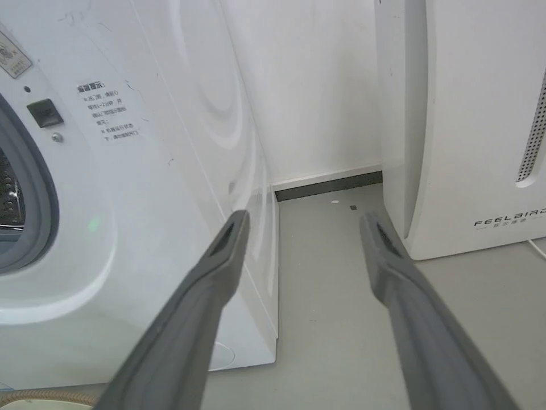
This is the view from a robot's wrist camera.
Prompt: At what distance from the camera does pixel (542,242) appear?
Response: Roughly 53.0 cm

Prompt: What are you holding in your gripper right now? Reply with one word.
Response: Nothing

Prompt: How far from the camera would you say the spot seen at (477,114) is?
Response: Roughly 36.8 cm

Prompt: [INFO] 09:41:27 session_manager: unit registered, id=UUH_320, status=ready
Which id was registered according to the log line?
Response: UUH_320

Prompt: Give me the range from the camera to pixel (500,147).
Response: Roughly 39.7 cm

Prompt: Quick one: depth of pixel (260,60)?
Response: Roughly 68.0 cm

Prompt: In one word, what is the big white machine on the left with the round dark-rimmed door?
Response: Washer

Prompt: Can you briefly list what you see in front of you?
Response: Washing machine, white Feelbird appliance, wall, grey floor, gripper fingers

